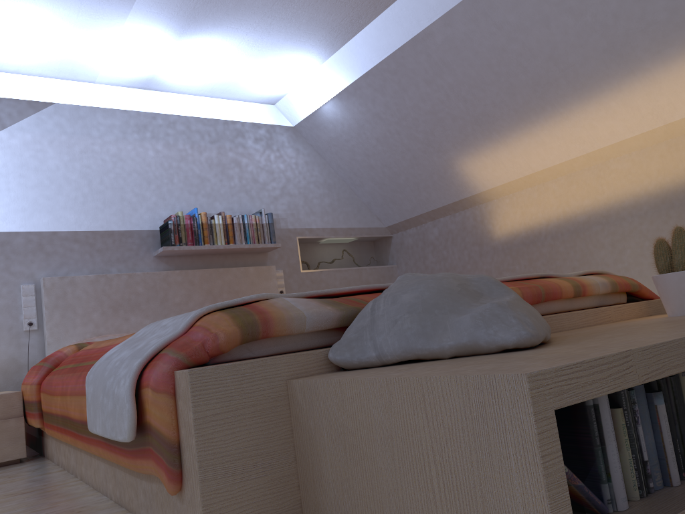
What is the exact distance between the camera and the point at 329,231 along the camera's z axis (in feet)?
16.8

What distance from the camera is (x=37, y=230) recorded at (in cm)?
384

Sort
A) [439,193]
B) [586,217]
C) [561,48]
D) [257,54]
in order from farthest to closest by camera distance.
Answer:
[439,193], [257,54], [586,217], [561,48]

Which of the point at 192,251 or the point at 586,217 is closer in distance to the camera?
the point at 586,217

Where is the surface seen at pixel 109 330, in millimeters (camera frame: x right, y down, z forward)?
(-1523, 478, 3875)

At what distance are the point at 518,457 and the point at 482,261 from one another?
3.94 m

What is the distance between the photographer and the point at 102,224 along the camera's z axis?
407cm

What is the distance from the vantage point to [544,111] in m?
3.71

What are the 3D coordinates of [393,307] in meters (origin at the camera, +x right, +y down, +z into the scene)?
(0.12, 0.12, 1.38)

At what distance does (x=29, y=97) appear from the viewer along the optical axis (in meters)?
3.96

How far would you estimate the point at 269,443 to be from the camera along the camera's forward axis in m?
1.23

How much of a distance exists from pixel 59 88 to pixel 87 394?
10.4 feet

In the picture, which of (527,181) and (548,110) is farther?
(527,181)

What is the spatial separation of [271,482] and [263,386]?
195 mm

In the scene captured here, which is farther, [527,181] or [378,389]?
[527,181]

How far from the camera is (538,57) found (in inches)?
136

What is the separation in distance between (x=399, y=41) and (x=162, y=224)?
6.75ft

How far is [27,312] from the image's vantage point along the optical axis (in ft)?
12.1

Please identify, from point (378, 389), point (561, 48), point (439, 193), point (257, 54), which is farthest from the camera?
point (439, 193)

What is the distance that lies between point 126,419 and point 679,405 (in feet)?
3.59

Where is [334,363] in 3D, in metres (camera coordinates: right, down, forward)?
(-0.02, 0.24, 1.32)

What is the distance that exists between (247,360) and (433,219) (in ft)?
12.8

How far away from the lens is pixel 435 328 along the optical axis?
1276 mm
